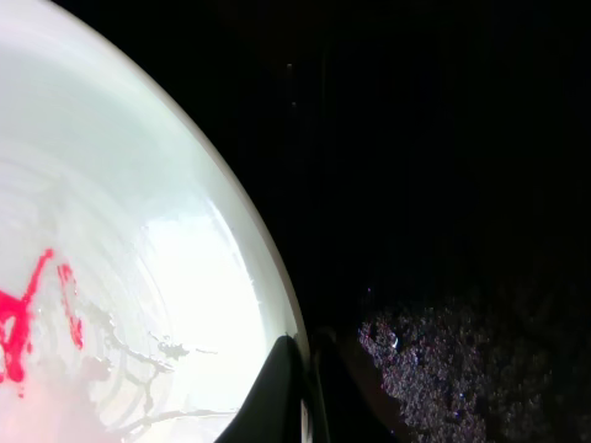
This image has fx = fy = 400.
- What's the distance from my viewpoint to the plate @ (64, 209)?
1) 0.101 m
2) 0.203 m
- 1)
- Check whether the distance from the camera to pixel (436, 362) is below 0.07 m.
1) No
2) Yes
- 1)
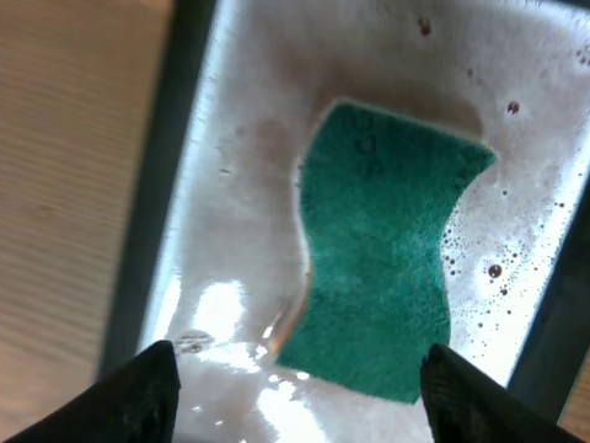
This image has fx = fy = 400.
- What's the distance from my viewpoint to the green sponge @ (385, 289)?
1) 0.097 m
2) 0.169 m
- 2)
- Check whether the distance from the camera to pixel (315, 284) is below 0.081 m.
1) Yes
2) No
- 2)
